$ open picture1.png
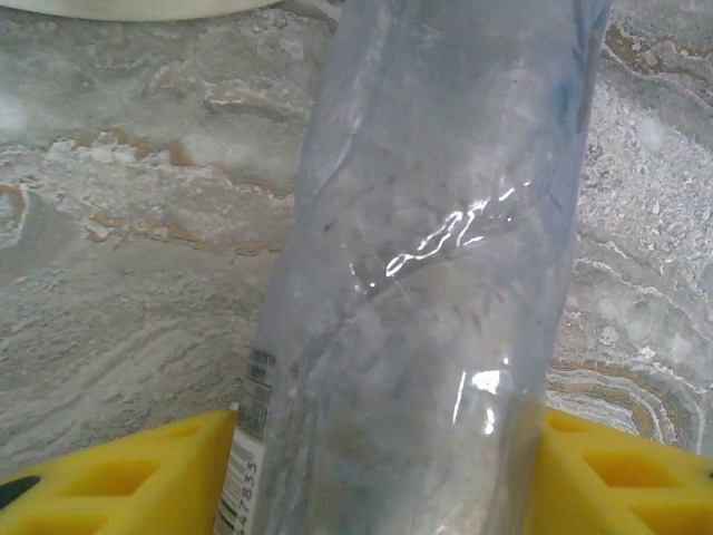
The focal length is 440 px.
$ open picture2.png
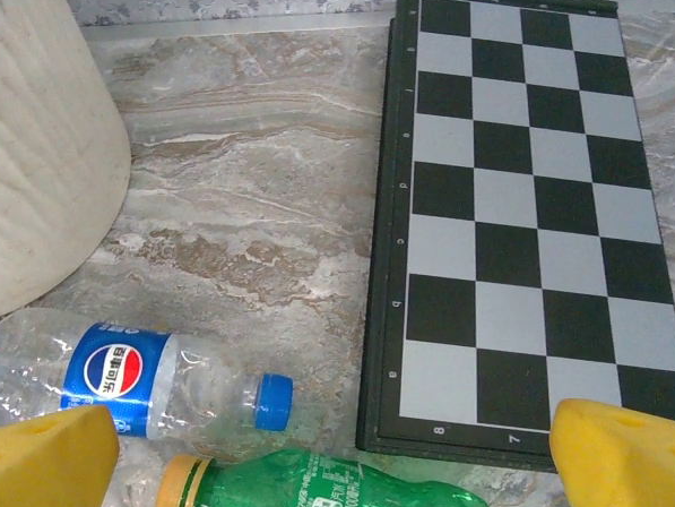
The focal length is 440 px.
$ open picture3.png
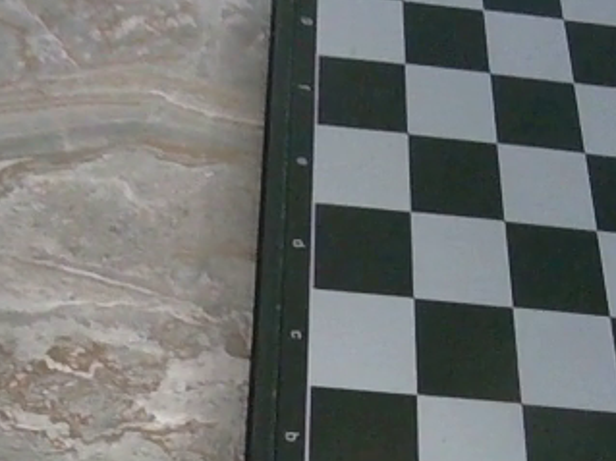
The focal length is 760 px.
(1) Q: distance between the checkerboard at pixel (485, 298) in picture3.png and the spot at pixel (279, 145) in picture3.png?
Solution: roughly 4.2 inches
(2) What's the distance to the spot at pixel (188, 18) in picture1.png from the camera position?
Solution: roughly 4.3 inches
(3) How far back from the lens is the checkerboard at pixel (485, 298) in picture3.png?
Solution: roughly 12.0 inches
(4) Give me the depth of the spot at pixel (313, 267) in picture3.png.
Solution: roughly 11.7 inches
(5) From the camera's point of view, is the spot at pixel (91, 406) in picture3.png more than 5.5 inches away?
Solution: yep
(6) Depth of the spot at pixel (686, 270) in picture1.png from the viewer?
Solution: roughly 5.7 inches
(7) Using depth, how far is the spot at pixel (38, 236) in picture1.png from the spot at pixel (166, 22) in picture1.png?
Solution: roughly 2.4 inches
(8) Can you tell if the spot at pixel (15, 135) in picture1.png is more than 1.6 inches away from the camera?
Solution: yep
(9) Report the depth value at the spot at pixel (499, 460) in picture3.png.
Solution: roughly 10.7 inches
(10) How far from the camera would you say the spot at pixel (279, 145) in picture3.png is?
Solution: roughly 12.9 inches
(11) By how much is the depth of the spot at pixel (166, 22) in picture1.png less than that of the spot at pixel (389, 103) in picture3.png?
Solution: 9.3 inches
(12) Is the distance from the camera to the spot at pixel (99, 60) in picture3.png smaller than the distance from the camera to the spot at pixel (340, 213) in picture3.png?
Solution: nope
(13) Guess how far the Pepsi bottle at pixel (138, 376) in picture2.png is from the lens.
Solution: roughly 8.4 inches
